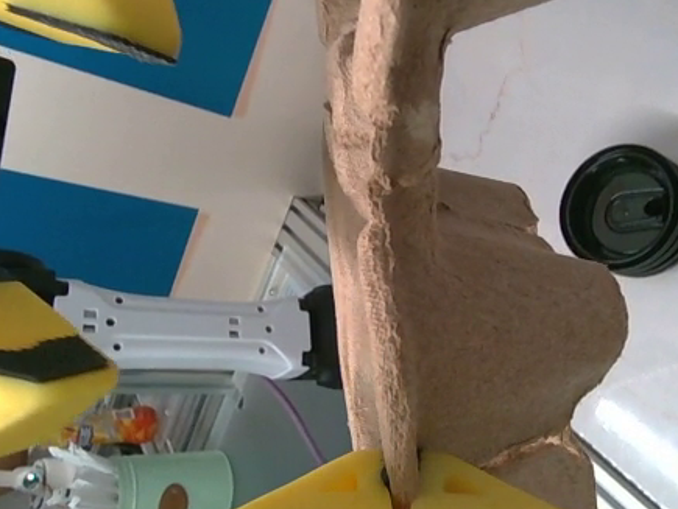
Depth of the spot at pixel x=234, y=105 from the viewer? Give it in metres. Looks like 0.76 m.
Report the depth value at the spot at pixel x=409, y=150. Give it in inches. Roughly 3 in.
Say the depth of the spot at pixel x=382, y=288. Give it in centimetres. Estimated at 7 cm.
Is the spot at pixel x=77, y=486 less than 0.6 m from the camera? no
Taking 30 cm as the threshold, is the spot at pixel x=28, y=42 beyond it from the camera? yes
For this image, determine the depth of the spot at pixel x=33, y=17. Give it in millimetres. Its depth is about 99 mm.
